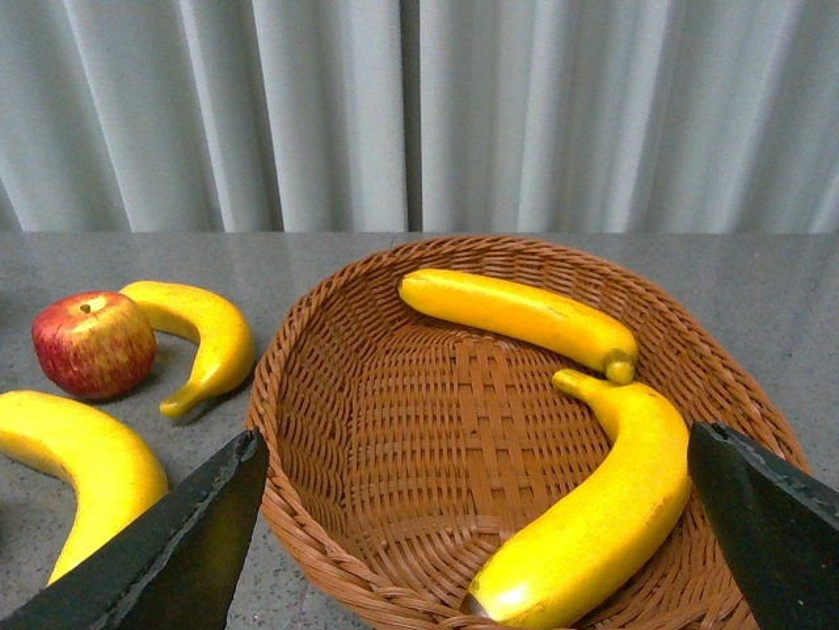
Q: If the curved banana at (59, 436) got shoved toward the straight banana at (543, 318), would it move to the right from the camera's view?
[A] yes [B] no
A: A
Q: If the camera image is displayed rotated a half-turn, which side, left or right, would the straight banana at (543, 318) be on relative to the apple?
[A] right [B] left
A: B
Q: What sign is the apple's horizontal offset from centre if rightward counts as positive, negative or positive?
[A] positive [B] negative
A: B
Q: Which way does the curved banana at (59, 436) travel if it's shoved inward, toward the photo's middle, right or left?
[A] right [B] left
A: A
